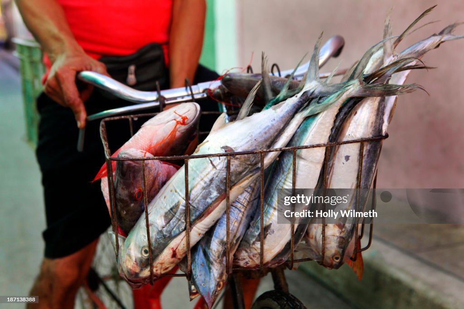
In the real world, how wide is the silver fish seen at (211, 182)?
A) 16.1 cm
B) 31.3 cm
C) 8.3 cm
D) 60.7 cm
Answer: C
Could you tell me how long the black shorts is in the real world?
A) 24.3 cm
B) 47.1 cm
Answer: B
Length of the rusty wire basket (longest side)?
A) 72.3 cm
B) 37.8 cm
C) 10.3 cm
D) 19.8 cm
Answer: B
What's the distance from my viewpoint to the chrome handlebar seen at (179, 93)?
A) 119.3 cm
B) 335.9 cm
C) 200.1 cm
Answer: A
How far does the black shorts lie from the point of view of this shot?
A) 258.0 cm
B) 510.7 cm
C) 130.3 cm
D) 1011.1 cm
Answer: C
